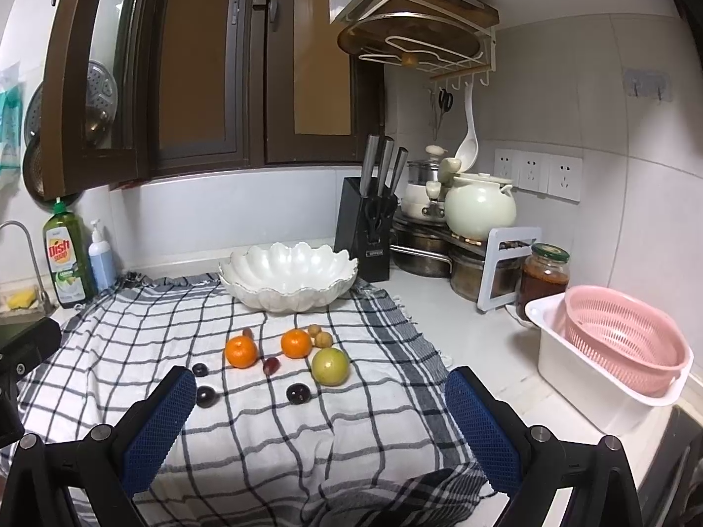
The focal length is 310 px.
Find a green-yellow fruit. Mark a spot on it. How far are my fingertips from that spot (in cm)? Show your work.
Where the fingertips would meet: pixel (323, 361), depth: about 12.9 cm
Green-yellow fruit: pixel (331, 363), depth: about 36.7 cm
Ahead = object depth - fingertip depth = 36.7 - 12.9 = 23.8 cm
Right of the fingertips: about 1.2 cm
Down from the fingertips: about 7.1 cm
Straight-line distance = sqrt(ahead^2 + right^2 + down^2) = sqrt(23.8^2 + 1.2^2 + 7.1^2) = 24.9 cm
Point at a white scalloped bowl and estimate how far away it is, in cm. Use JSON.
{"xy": [279, 279], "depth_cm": 70.1}
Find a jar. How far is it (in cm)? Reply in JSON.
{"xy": [545, 270], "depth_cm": 45.4}
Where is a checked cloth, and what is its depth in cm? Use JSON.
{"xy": [265, 481], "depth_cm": 26.5}
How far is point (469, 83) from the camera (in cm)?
53.6
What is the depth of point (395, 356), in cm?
43.7
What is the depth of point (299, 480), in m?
0.270
